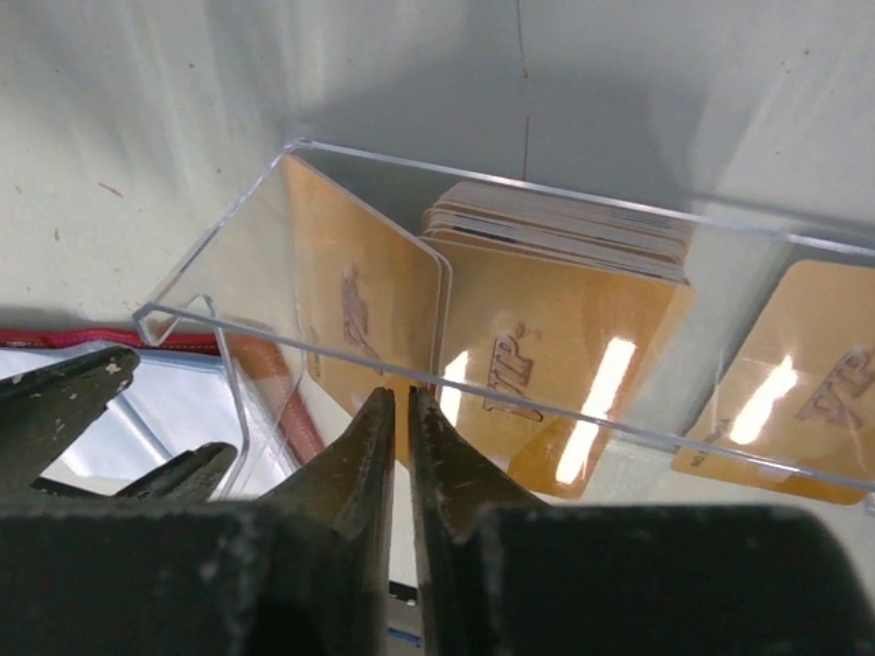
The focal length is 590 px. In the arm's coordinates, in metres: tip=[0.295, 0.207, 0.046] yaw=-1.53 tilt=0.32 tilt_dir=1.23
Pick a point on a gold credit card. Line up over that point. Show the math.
Gold credit card: pixel (846, 386)
Where the gripper would land: (433, 315)
Error right in the image ≈ 0.106 m
Error up in the image ≈ 0.007 m, ignoring height (the point only appears below the landing spot because of the viewpoint)
Image right, in the arm's axes = (cos(yaw), sin(yaw)) = (cos(-1.53), sin(-1.53)) = (0.041, -0.999)
Image up, in the arm's axes = (-sin(yaw), cos(yaw)) = (0.999, 0.041)
Move = error right × image right + error up × image up = 0.106 × (0.041, -0.999) + 0.007 × (0.999, 0.041) = (0.011, -0.106) m
New position = tip + move = (0.295, 0.207) + (0.011, -0.106) = (0.306, 0.101) m
Length of the move = √(0.011² + (-0.106)²) = 0.107 m
Lined up before moving (within 0.02 m)? 0.107 ≥ 0.02, so no
